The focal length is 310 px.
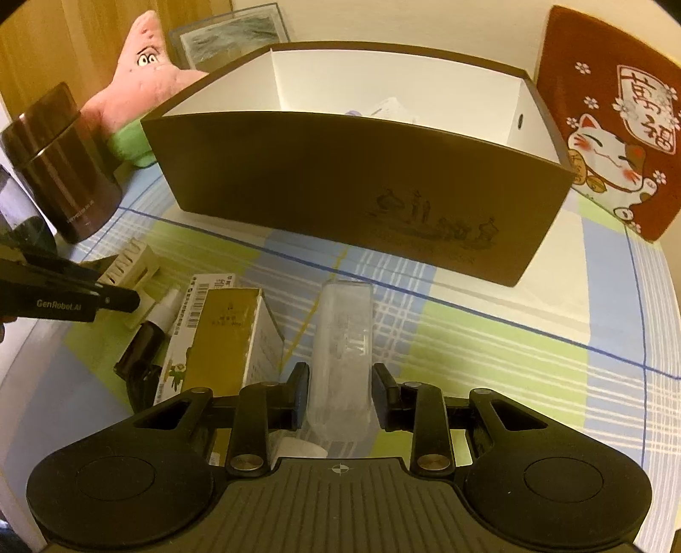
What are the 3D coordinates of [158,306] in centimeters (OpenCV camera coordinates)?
(-14.4, 1.0, 22.4)

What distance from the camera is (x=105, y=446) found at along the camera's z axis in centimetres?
5.1

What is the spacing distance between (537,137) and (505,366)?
0.199 metres

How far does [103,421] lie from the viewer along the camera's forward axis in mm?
185

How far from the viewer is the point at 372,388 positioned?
0.125 m

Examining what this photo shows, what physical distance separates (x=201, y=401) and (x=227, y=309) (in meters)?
0.096

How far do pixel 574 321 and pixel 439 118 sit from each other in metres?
0.301

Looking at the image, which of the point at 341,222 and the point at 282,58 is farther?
the point at 282,58

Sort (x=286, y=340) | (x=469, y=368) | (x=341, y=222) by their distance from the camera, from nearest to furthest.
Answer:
1. (x=469, y=368)
2. (x=286, y=340)
3. (x=341, y=222)

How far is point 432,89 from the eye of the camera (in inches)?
12.98

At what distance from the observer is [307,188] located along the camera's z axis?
0.748 ft

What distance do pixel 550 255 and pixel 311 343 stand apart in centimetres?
23.3

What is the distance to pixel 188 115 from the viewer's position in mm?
197

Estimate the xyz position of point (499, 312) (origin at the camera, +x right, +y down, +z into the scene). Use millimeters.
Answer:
(124, 14, 226)

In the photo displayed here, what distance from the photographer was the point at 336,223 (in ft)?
0.823

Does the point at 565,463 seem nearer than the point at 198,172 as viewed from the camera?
Yes

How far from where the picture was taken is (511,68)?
26.4 cm

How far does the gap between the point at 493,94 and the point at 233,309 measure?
378 millimetres

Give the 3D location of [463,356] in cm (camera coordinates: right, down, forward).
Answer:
(8.7, 4.3, 20.9)

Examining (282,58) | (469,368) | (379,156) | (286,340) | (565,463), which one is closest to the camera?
(565,463)

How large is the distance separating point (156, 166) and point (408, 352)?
16.55 inches

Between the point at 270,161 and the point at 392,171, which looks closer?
the point at 392,171

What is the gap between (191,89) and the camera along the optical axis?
0.846ft
